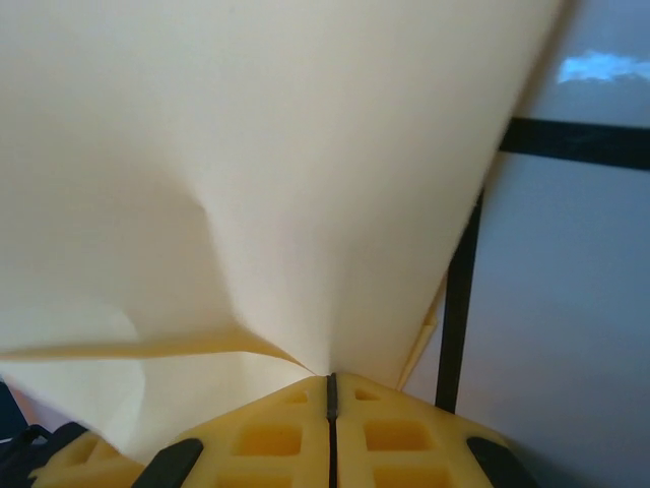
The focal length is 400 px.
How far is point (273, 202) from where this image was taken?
3.17 inches

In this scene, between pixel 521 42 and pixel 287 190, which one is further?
pixel 287 190

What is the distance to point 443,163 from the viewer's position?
0.06 meters

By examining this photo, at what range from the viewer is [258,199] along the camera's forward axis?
83 mm

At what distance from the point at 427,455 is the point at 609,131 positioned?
48 millimetres

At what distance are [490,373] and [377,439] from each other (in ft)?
0.07

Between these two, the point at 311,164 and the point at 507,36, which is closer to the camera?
the point at 507,36

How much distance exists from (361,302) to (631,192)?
48 millimetres

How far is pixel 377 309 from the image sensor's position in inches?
3.01

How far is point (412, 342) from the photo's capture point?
0.07 m

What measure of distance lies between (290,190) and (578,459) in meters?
0.06

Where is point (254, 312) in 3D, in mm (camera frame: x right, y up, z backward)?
(-18, -16, -101)

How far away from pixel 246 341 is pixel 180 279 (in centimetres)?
2.4

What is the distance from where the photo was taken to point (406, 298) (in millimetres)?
71

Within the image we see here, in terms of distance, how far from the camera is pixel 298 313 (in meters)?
0.09

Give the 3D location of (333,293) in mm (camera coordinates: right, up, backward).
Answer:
(2, -9, -82)

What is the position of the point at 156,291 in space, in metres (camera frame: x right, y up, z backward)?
(-0.045, -0.012, -0.108)

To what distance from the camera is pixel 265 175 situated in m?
0.08

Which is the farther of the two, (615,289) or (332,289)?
(332,289)

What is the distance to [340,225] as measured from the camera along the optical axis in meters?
0.07
